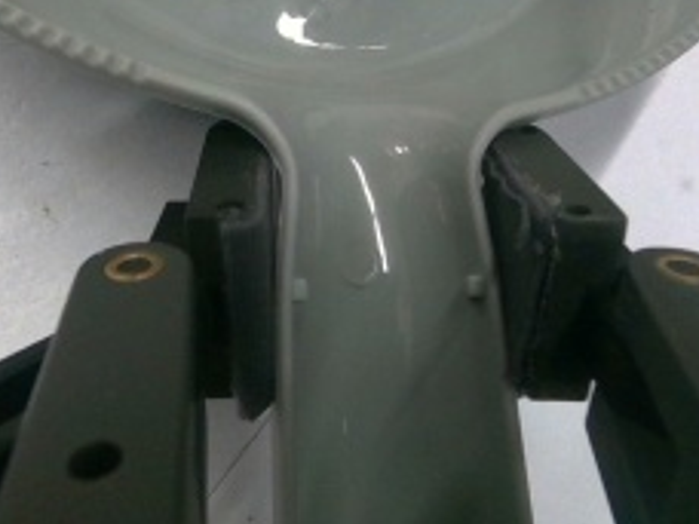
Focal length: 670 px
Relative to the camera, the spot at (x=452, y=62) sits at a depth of 118mm.
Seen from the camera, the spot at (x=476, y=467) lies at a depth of 83mm.
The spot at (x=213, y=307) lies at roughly 82mm from the camera.
